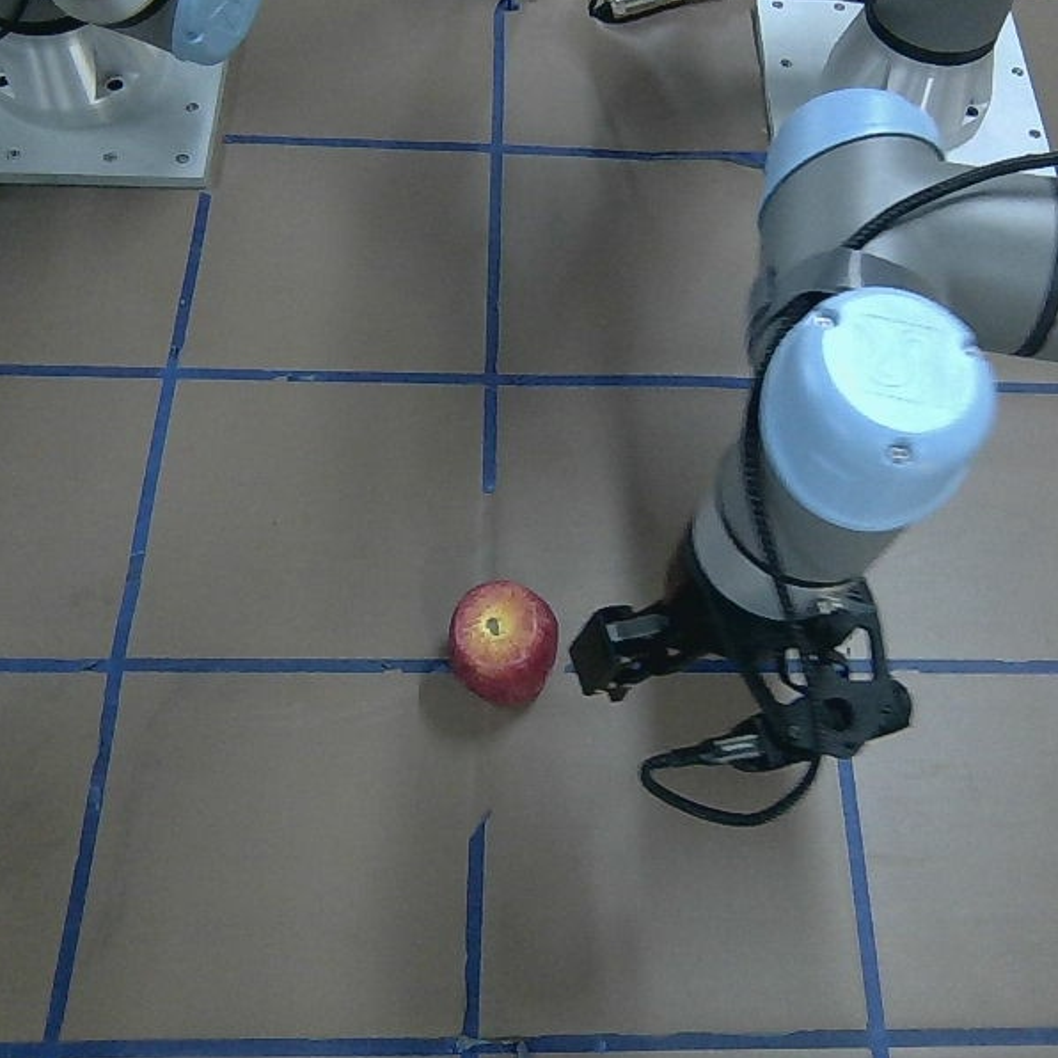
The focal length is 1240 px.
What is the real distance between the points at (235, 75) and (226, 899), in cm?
72.0
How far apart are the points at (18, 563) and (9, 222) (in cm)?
32.8
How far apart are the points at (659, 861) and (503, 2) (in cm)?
80.8
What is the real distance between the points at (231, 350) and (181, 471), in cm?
11.5
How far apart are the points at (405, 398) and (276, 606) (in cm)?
19.3
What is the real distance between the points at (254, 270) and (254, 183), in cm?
9.0
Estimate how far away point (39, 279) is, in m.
0.996
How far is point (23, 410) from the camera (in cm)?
93.9
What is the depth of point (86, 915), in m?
0.764
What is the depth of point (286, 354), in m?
0.979
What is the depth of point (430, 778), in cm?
81.3
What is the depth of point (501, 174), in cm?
107.8
